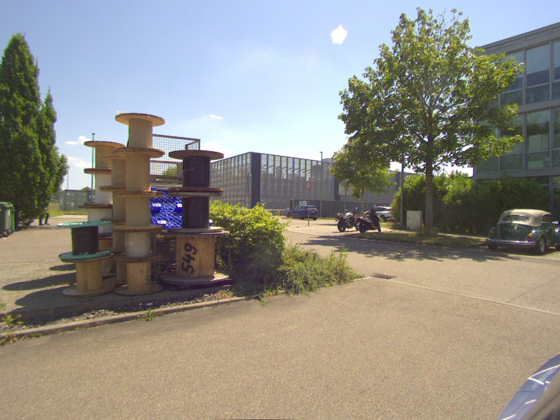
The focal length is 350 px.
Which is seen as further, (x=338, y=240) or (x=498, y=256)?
(x=338, y=240)

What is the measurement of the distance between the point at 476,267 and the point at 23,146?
18763mm

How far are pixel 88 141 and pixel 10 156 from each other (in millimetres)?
13066

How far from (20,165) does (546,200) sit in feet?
81.4

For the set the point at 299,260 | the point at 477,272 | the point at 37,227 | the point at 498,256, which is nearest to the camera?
the point at 299,260

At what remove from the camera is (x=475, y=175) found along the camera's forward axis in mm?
22458

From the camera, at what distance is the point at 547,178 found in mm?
21004

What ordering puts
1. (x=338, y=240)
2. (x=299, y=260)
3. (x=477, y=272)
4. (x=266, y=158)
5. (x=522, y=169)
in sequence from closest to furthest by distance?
(x=299, y=260)
(x=477, y=272)
(x=338, y=240)
(x=522, y=169)
(x=266, y=158)

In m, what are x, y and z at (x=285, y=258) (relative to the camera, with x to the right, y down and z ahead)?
(0.09, 0.88, 6.61)

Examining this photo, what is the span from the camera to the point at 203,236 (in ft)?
19.9

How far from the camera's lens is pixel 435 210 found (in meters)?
20.1

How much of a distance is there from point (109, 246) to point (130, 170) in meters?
2.01

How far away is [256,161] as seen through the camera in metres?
51.0

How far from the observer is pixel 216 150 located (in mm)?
5976

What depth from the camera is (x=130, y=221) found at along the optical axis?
5.56m

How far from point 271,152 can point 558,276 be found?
46.0m

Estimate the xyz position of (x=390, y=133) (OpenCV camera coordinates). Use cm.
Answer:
(452, -305, 1456)

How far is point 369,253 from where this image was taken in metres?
11.0

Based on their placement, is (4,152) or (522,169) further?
(522,169)

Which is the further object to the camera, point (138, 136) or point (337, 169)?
point (337, 169)

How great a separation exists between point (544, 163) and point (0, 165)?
91.6ft

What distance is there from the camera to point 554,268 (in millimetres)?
9039

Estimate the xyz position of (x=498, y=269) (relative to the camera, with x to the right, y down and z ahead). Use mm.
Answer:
(5323, 1389, 8812)
